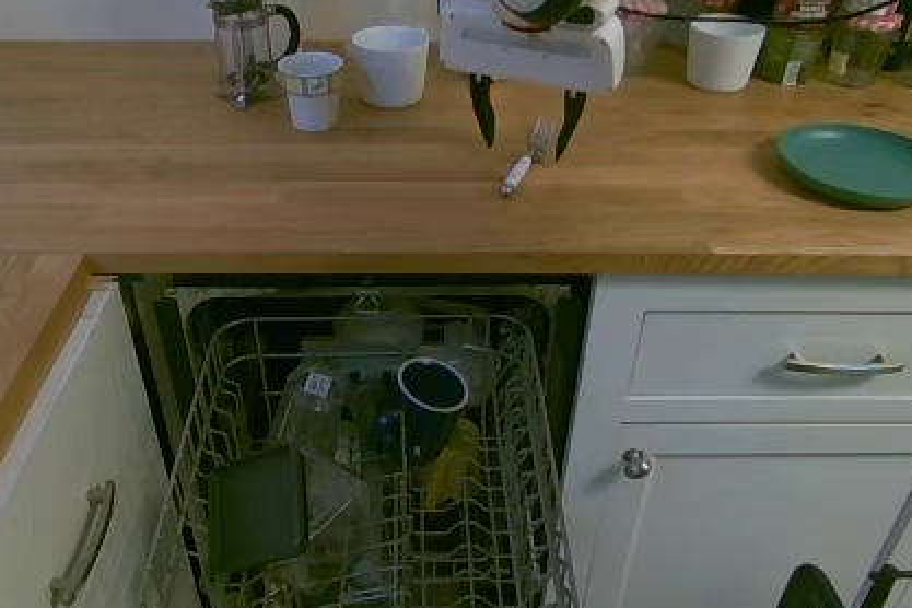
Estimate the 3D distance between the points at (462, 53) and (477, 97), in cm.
5.7
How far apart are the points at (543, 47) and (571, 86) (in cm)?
5.1
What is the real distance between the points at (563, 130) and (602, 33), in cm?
13.1
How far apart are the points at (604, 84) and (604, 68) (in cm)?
1.8
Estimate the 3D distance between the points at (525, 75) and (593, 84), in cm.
7.5
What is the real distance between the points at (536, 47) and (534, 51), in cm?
0.5
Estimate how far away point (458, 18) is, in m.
0.918
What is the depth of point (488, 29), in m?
0.915
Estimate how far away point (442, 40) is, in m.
0.945
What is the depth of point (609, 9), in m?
0.842
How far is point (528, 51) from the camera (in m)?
0.910
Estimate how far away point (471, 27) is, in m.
0.922
